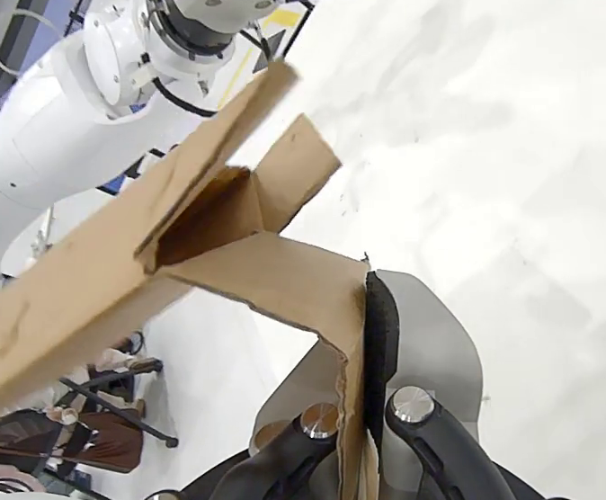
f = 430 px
Question: Tell me the distance between the camera and point column 65, row 68. Use a full sentence.
Answer: Looking through the camera, point column 65, row 68 is about 42.4 cm away.

Question: How far into the scene is point column 84, row 123, counting from the camera? Use a full sentence.
Answer: Point column 84, row 123 appears at a camera distance of 43.3 cm.

Question: What's the length of the vector from point column 84, row 123 to point column 65, row 68? Use a full sentence.
Answer: Point column 65, row 68 lies at a distance from point column 84, row 123 of about 4.6 cm.

